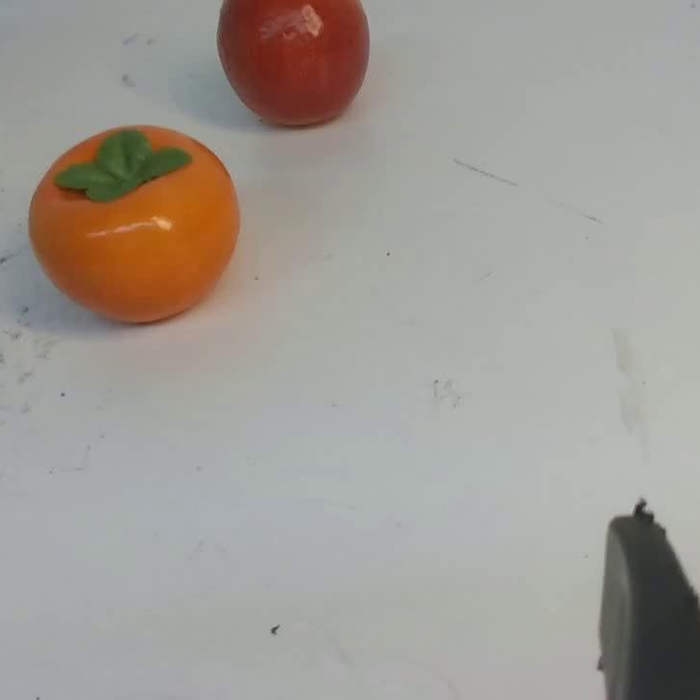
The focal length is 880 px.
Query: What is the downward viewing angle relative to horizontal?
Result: 41 deg
